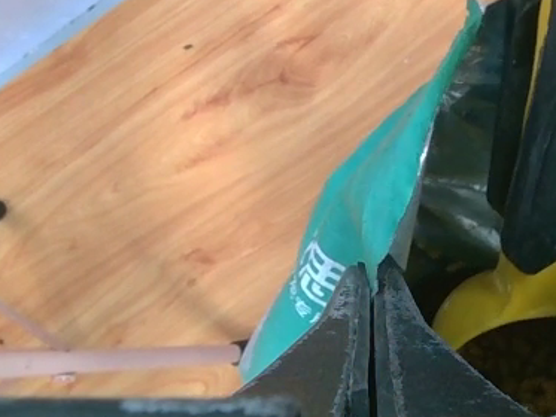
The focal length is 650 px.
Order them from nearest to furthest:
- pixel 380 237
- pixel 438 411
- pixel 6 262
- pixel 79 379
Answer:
pixel 438 411 < pixel 380 237 < pixel 79 379 < pixel 6 262

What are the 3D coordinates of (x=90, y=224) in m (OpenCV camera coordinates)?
(-0.152, 0.013, 0.564)

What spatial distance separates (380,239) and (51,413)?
10.2cm

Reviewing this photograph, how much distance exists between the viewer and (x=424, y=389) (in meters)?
0.081

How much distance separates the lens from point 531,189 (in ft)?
0.503

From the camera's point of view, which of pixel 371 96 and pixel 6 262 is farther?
pixel 6 262

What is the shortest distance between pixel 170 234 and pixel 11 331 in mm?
157

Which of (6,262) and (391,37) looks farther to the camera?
(6,262)

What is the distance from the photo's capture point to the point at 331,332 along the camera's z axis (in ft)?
0.339

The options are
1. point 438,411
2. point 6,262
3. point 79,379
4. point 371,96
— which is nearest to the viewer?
point 438,411

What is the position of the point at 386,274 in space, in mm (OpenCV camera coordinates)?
(23, 14, 130)

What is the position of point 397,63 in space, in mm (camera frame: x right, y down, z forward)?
(96, -116, 504)

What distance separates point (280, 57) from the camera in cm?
53.8

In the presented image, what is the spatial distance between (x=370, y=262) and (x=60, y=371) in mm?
288

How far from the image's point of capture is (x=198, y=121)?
1.805 feet

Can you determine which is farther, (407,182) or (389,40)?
(389,40)

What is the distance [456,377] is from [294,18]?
49.1 cm

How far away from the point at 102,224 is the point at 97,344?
0.098 meters

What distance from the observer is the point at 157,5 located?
58.7 centimetres

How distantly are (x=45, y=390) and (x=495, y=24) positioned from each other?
48.6 cm

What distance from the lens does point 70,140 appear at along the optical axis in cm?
58.6

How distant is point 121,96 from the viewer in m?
0.579

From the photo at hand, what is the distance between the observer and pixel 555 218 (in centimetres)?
15.7
